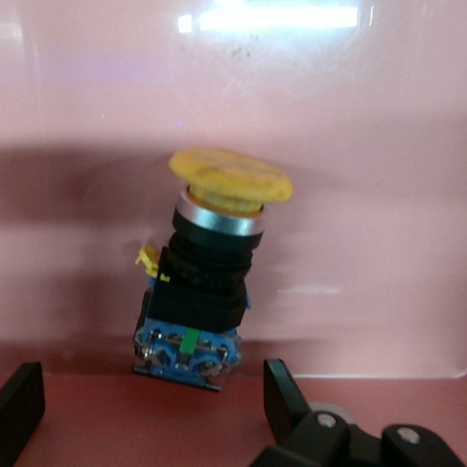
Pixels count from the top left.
How far is the button located at 201,277 from the end of the gripper fingers? Tell me briefly.

About 6.6 cm straight-line.

